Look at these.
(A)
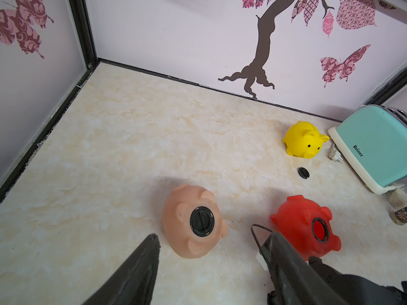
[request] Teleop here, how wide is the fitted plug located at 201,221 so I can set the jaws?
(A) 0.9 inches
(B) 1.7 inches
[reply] (B) 1.7 inches
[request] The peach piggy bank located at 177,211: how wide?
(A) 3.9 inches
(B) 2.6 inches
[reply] (A) 3.9 inches
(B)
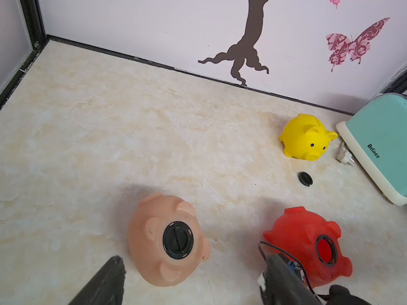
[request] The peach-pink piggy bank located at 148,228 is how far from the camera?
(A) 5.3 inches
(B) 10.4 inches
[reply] (B) 10.4 inches
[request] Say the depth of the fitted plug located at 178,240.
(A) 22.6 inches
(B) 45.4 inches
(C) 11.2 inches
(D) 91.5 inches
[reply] (C) 11.2 inches
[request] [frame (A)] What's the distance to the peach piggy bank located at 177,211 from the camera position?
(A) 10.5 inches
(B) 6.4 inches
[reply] (A) 10.5 inches
